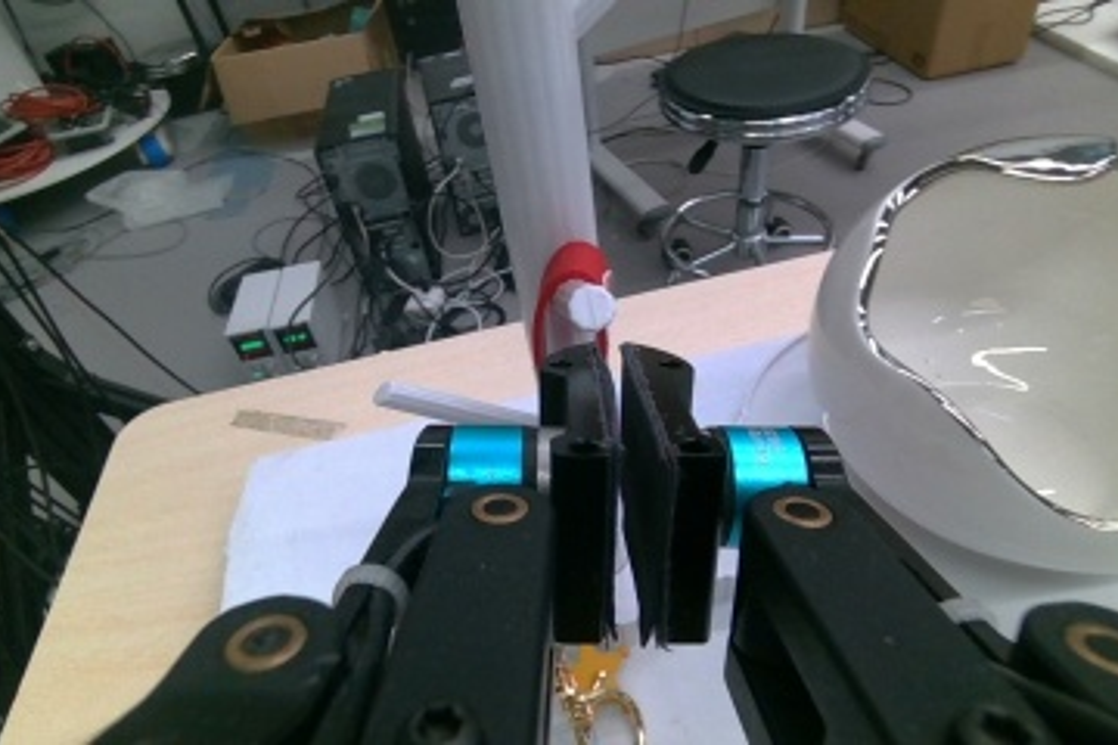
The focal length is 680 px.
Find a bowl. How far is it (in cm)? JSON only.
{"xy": [1007, 349], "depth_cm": 24.4}
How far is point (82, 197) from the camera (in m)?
2.240
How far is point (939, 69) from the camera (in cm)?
197.6
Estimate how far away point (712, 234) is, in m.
1.493
